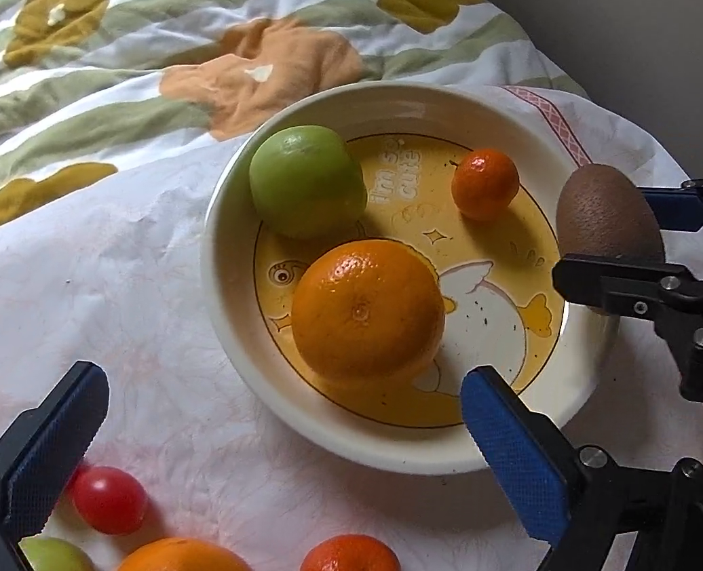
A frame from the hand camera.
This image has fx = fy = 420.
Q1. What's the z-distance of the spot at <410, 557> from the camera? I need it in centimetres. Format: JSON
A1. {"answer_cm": 15.3}

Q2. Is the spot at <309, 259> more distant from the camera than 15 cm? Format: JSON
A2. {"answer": true}

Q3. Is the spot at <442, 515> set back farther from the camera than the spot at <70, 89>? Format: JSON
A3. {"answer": false}

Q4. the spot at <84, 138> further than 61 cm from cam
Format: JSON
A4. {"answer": false}

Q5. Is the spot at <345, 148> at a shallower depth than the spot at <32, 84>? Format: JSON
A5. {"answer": true}

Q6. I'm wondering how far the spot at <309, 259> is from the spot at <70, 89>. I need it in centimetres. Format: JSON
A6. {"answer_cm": 56.5}

